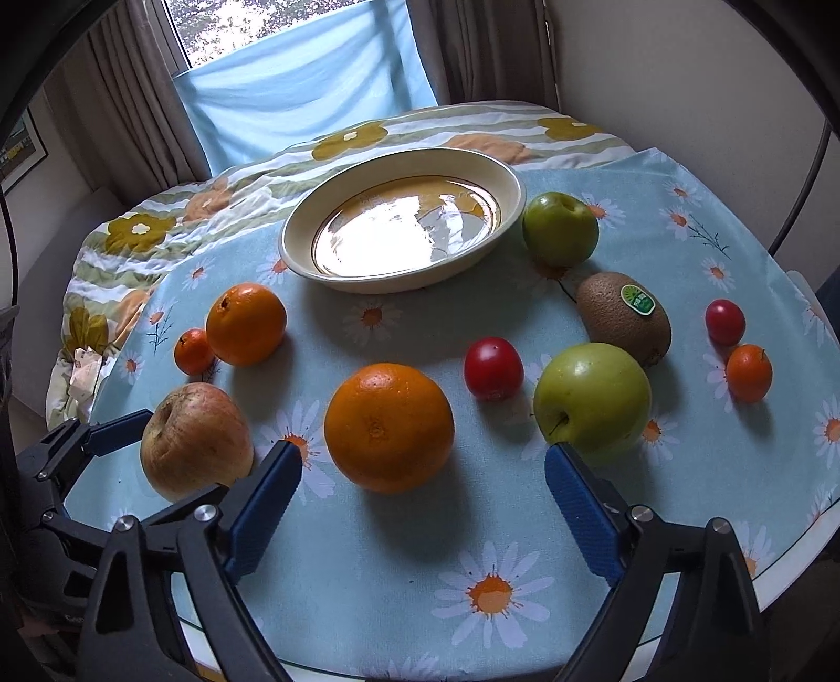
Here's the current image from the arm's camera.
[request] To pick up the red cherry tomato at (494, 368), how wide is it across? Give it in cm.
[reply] 2.9 cm
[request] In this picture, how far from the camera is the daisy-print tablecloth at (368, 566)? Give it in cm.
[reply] 13.0 cm
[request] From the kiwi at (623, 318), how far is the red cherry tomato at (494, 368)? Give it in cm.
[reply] 7.3 cm
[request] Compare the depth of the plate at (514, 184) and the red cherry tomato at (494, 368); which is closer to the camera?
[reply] the red cherry tomato
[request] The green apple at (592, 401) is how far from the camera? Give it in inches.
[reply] 4.2 in
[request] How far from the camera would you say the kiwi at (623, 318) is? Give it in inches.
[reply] 5.4 in
